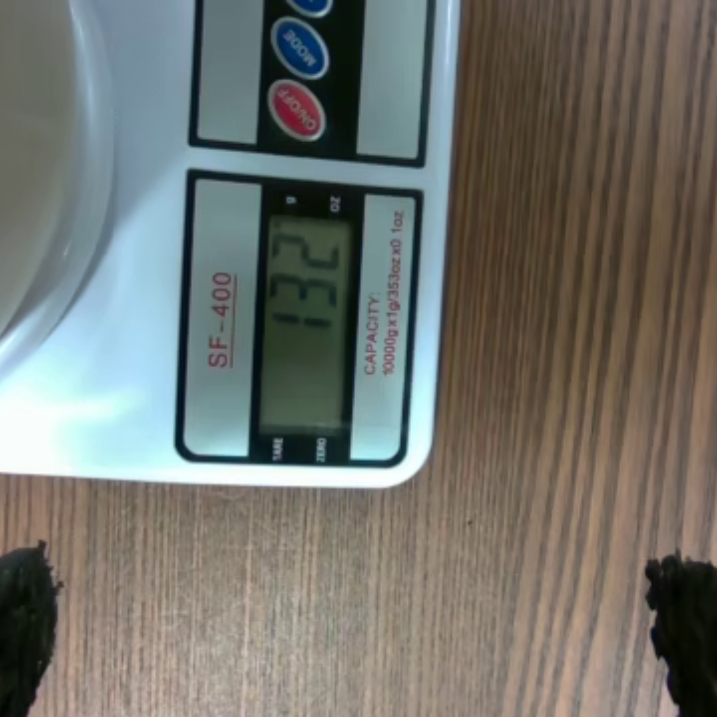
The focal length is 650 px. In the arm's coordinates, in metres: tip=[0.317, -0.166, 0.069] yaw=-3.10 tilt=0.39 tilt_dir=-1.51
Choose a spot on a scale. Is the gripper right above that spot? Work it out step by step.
Scale: pixel (234, 365)
Where the gripper would land: (370, 480)
Gap right in the image: about -0.032 m
Gap up in the image: about 0.028 m
Image right, in the arm's axes = (cos(yaw), sin(yaw)) = (cos(-3.10), sin(-3.10)) = (-0.999, -0.042)
Image up, in the arm's axes = (-sin(yaw), cos(yaw)) = (0.042, -0.999)
Move = gap right * image right + gap up * image up = -0.032 * (-0.999, -0.042) + 0.028 * (0.042, -0.999) = (0.033, -0.027) m
Goal = tip + move = (0.317, -0.166) + (0.033, -0.027) = (0.350, -0.193) m
Distance to move = sqrt(0.033^2 + (-0.027)^2) = 0.043 m
Lined up (within 0.02 m)? 0.043 >= 0.02, so no
